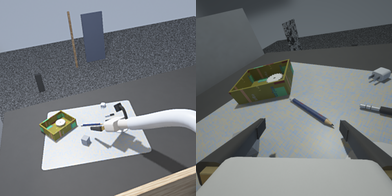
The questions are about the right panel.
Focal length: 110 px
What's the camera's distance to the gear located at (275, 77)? 343 millimeters.
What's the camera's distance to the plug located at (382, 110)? 157 millimeters.
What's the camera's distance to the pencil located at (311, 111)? 202 millimeters.
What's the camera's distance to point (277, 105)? 261 millimeters.
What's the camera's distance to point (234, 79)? 485 millimeters.
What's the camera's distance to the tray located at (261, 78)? 398 millimeters.
